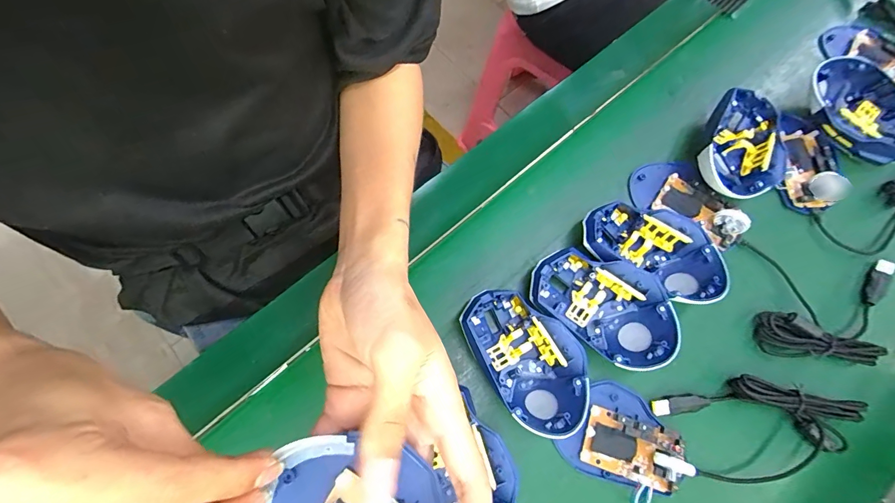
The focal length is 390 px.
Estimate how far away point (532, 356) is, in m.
0.301
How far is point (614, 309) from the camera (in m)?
0.310
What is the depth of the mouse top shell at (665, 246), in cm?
34.8
